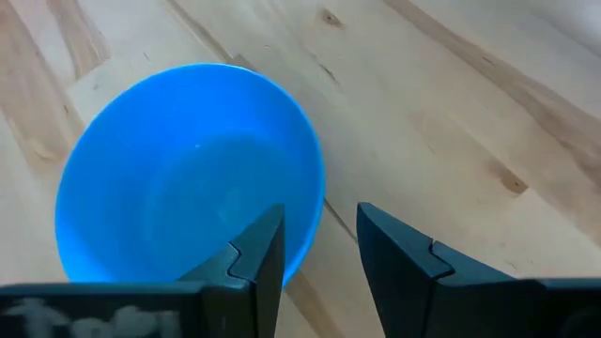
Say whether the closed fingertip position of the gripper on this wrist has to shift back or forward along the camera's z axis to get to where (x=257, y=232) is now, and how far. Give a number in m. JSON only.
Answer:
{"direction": "back", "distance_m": 0.028}

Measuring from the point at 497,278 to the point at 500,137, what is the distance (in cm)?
13.5

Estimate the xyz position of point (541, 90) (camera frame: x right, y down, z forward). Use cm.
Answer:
(13.9, -4.5, 17.2)

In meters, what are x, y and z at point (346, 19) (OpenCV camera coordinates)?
(0.033, -0.100, 0.203)

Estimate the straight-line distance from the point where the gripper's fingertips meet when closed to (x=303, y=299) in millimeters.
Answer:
66

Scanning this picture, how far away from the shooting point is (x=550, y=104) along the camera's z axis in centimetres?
16.9

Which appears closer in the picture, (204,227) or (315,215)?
(315,215)

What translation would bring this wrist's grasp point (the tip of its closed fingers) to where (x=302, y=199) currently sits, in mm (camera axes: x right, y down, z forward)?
(-8, -3, 48)

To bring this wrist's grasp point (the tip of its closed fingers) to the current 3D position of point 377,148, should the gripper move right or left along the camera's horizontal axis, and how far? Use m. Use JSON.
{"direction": "right", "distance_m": 0.034}

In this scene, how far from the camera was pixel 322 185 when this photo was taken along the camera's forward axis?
121 millimetres

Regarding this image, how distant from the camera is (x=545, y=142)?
0.16 metres

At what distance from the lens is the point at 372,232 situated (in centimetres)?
9.1

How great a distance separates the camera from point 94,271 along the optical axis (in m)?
0.13

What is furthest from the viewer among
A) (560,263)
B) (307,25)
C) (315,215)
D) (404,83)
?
(307,25)

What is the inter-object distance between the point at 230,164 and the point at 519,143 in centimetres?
16.1

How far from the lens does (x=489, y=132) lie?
16.9 centimetres

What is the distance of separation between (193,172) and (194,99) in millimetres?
43

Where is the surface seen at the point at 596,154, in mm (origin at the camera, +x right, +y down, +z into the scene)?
(157, -8, 159)

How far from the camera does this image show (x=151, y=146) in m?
0.17

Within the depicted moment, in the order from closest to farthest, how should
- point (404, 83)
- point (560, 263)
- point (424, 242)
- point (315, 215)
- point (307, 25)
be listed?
point (424, 242)
point (315, 215)
point (560, 263)
point (404, 83)
point (307, 25)

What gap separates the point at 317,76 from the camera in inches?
7.58

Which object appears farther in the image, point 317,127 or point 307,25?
point 307,25

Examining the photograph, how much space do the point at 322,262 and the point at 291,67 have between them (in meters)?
0.12

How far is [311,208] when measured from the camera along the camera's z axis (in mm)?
131

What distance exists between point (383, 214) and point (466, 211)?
0.09 m

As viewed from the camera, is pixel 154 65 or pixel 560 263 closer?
pixel 560 263

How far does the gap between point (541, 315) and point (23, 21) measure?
348 mm
